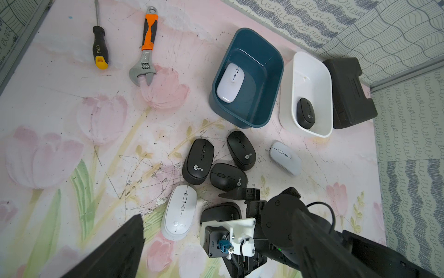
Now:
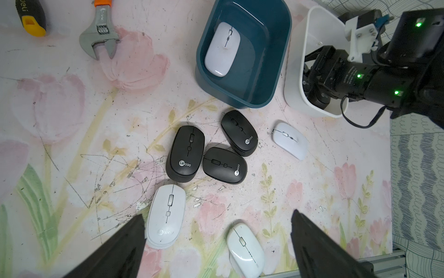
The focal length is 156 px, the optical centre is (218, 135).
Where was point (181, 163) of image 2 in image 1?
[195, 167]
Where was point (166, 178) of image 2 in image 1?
[182, 180]
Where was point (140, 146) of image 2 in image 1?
[164, 152]
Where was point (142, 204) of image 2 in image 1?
[161, 200]
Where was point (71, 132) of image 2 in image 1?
[114, 137]
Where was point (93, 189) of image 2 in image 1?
[125, 184]
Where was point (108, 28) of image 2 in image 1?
[149, 65]
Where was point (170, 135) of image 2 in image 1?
[187, 145]
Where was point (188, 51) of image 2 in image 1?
[204, 82]
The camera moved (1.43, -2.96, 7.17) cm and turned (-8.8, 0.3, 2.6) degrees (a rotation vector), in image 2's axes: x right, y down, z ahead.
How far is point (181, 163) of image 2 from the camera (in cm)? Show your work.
Match in image 1: (195, 167)
Lens distortion: small
Corrected for the turn = (195, 167) rotated by (8.8, -0.3, -2.6) degrees = (196, 144)
Disparity in y = 144 − 163 = -19 px
Pixels from centre = 144 − 135 = 9 px
Depth = (focal length × move down − pixels from centre × move ahead) ÷ disparity = (156 × (-2.96) − 9 × 7.17) ÷ (-19) = (-461.76 − 64.53) ÷ (-19) = -526.29 ÷ (-19) = 27.7 cm
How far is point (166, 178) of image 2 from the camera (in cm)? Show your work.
Match in image 1: (182, 180)
Lens distortion: small
Corrected for the turn = (182, 180) rotated by (8.8, -0.3, -2.6) degrees = (184, 157)
Disparity in y = 157 − 178 = -21 px
Pixels from centre = 157 − 135 = 22 px
Depth = (focal length × move down − pixels from centre × move ahead) ÷ disparity = (156 × (-2.96) − 22 × 7.17) ÷ (-21) = (-461.76 − 157.74) ÷ (-21) = -619.5 ÷ (-21) = 29.5 cm
